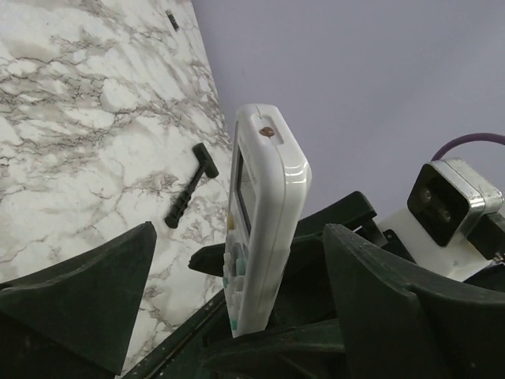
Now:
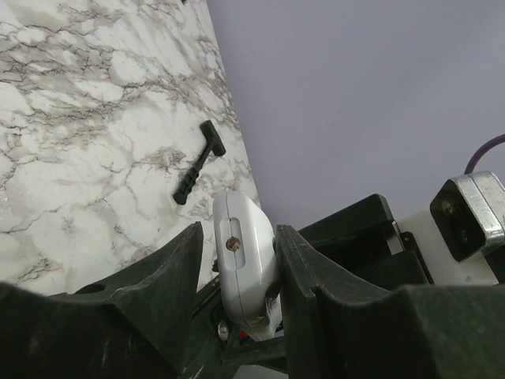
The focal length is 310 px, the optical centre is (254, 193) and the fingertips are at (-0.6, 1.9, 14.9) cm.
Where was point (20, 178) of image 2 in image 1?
[6, 208]
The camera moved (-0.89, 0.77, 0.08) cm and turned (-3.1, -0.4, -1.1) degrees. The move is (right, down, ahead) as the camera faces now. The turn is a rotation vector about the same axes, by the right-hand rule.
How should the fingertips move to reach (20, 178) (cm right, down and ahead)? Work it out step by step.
In image 1: (6, 208)
Lens distortion: small
With the camera's turn undone = (6, 208) rotated by (3.1, 0.4, 1.1) degrees = (10, 186)
Shift in x = 10 − 20 = -10 px
Pixels from centre = 10 − 254 = -244 px
Depth = (focal length × move right − pixels from centre × move ahead) / shift = (310 × (-0.89) − (-244) × 0.08) / (-10) = (-275.9 − (-19.52)) / (-10) = -256.38 / (-10) = 25.6 cm
Right of the camera ≈ -19.7 cm
Down from the camera ≈ -1.3 cm
Offset = (right, down, depth) − fingertips = (-19.7, -1.3, 25.6) − (-0.6, 1.9, 14.9) = (-19.1, -3.2, 10.7) cm
Is that point where the fingertips would close? no
